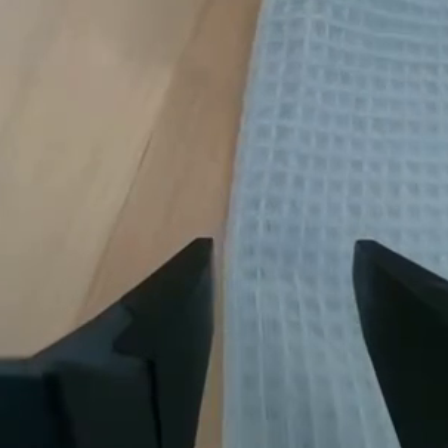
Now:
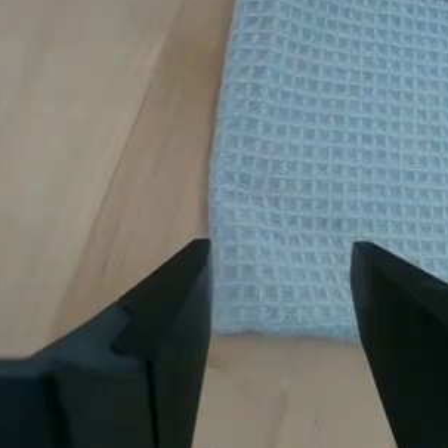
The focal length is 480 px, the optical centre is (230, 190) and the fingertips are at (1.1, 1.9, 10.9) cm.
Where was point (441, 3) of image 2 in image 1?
out of view
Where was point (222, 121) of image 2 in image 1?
[243, 157]
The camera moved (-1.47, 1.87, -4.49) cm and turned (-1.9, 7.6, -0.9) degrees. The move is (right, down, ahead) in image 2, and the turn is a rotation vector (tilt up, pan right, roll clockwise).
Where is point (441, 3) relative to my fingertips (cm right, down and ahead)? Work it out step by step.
Match in image 1: out of view, so can't triangulate
Estimated depth ≈ 24.7 cm
Right of the camera = (x - centre x) · depth / focal length = (441 - 230) · 24.7 / 480 = 10.9 cm
Down from the camera = (y - centre y) · depth / focal length = (3 - 190) · 24.7 / 480 = -9.6 cm
From the fingertips = (right, down, depth) - fingertips = (10.9, -9.6, 24.7) - (1.1, 1.9, 10.9) = (9.8, -11.5, 13.8) cm
If I closed now, would that point be between the fingertips? no
